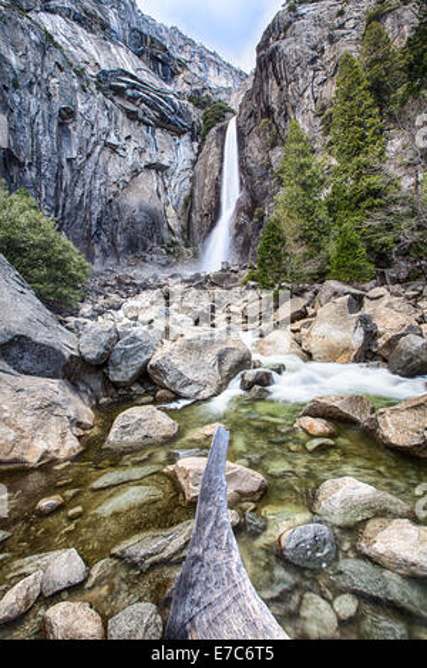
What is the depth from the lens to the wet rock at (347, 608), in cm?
187.8
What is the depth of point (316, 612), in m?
1.838
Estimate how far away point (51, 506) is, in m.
2.926
